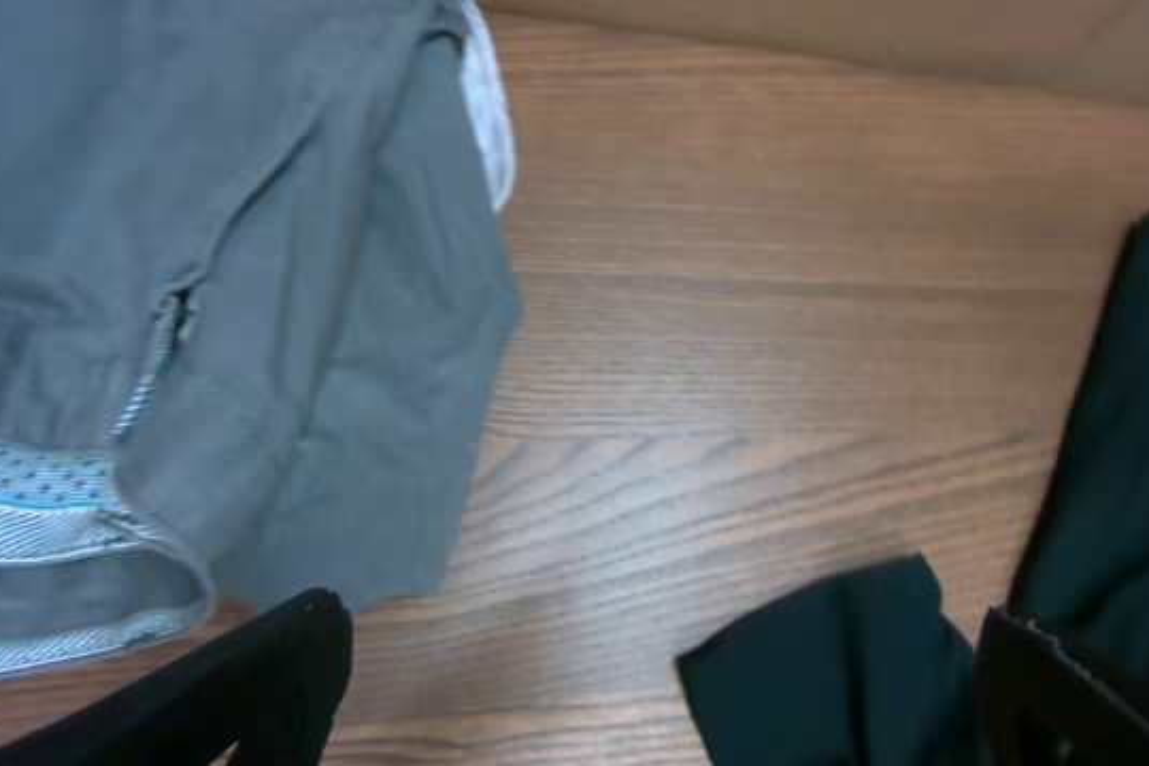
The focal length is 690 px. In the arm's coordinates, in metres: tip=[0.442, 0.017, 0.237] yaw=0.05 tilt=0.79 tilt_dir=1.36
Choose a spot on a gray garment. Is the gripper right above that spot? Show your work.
Gray garment: at (252, 301)
Going straight down, the gripper lands at: (529, 607)
Gap right in the picture: about -0.101 m
Gap up in the picture: about 0.090 m
Picture right, in the arm's axes = (cos(yaw), sin(yaw)) = (cos(0.05), sin(0.05)) = (0.999, 0.050)
Picture up, in the arm's axes = (-sin(yaw), cos(yaw)) = (-0.050, 0.999)
Move = gap right * picture right + gap up * picture up = -0.101 * (0.999, 0.050) + 0.090 * (-0.050, 0.999) = (-0.105, 0.085) m
New position = tip + move = (0.442, 0.017) + (-0.105, 0.085) = (0.337, 0.102) m
Length of the move = sqrt((-0.105)^2 + 0.085^2) = 0.135 m
Lined up (within 0.02 m)? 0.135 >= 0.02, so no
